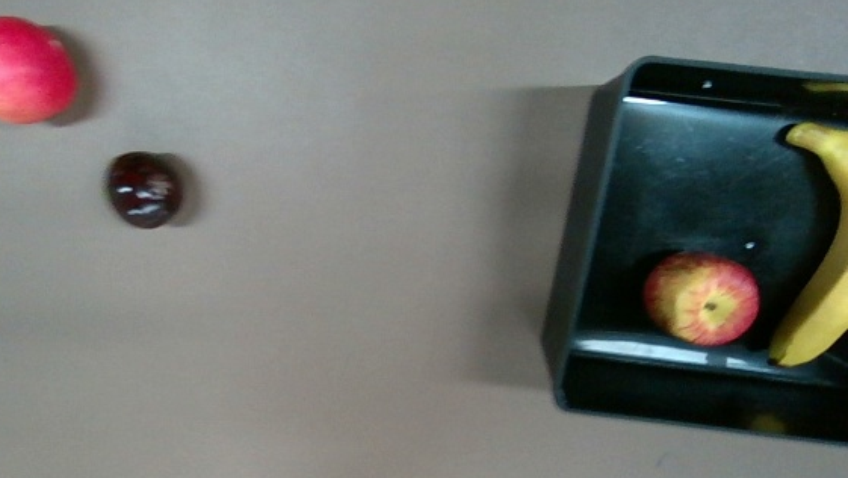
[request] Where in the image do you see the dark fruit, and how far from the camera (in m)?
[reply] (144, 191), 0.454 m
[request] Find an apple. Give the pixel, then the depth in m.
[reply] (703, 297), 0.427 m
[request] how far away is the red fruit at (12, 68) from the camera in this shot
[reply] 0.419 m.
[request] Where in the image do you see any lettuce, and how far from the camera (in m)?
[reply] Can't see any lettuce.
